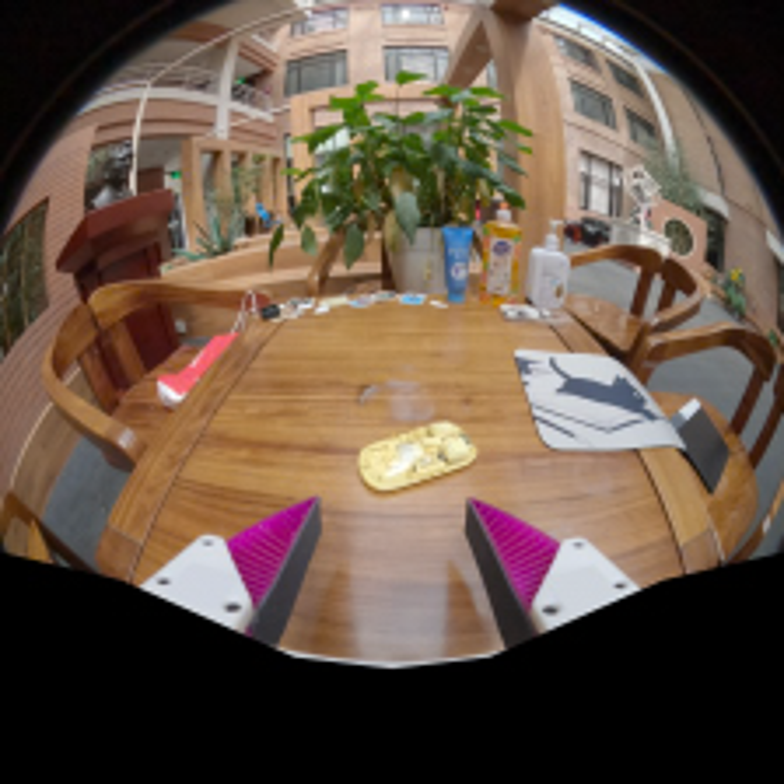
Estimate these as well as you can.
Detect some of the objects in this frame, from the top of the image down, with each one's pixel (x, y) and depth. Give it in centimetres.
green potted plant: [400, 180], 80.2 cm
green potted plant: [246, 180], 436.2 cm
yellow bottle: [502, 239], 51.7 cm
blue tube: [456, 243], 54.3 cm
wooden chair: [330, 253], 105.7 cm
white pump bottle: [547, 267], 53.9 cm
red and white object: [173, 390], 57.6 cm
yellow tray: [439, 449], 27.7 cm

